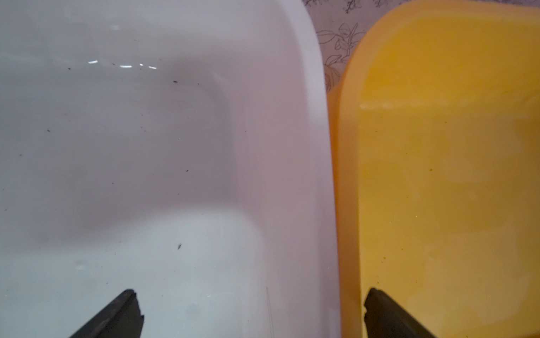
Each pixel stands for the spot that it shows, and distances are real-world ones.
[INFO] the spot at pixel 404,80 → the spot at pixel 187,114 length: 131 mm
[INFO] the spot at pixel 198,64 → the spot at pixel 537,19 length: 161 mm
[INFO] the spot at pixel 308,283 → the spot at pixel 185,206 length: 80 mm
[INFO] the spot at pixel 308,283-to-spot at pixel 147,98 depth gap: 41 mm
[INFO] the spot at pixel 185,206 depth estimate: 135 mm
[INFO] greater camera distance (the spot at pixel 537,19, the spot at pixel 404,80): the spot at pixel 404,80
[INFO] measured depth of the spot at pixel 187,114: 136 mm
